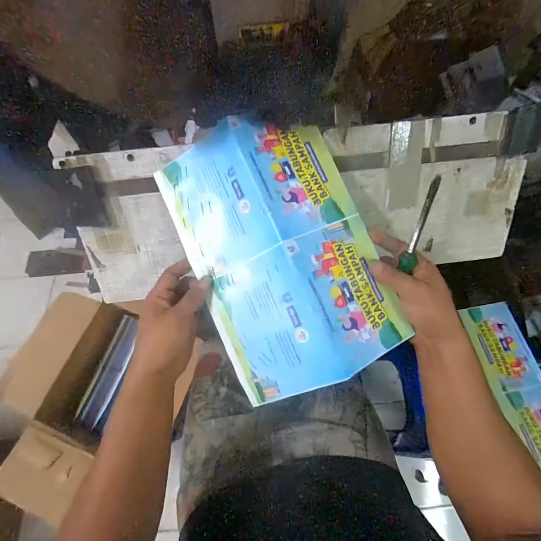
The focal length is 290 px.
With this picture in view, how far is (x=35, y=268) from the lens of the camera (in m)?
1.192

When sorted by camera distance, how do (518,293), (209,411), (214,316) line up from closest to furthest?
(214,316), (209,411), (518,293)

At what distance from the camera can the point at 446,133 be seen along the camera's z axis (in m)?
0.363

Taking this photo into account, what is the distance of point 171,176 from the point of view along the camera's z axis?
1.152 ft

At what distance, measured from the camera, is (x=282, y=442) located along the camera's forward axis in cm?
45.0

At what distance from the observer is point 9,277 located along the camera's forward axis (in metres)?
1.357

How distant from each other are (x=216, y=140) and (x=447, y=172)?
30.7cm

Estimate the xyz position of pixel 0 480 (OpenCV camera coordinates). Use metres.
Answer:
(-0.563, 0.437, 0.598)

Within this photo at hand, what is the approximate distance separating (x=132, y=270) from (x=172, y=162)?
162mm

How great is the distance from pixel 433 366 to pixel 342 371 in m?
0.114

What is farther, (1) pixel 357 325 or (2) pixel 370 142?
(2) pixel 370 142

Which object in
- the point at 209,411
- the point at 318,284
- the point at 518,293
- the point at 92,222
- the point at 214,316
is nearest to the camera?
the point at 318,284

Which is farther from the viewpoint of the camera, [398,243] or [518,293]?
[518,293]

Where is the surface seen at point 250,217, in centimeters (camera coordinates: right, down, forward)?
(-2.2, -5.8, 31.7)

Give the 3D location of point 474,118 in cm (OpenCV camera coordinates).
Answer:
(25.5, -18.9, 35.8)

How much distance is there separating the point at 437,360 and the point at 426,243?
18.0 cm

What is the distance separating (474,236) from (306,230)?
285 mm

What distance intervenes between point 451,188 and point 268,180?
0.867 feet

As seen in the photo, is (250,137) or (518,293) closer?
(250,137)

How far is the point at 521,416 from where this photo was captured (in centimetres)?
48.5

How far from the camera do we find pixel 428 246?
42.5 centimetres

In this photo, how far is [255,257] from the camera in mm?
319

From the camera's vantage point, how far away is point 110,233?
383 mm
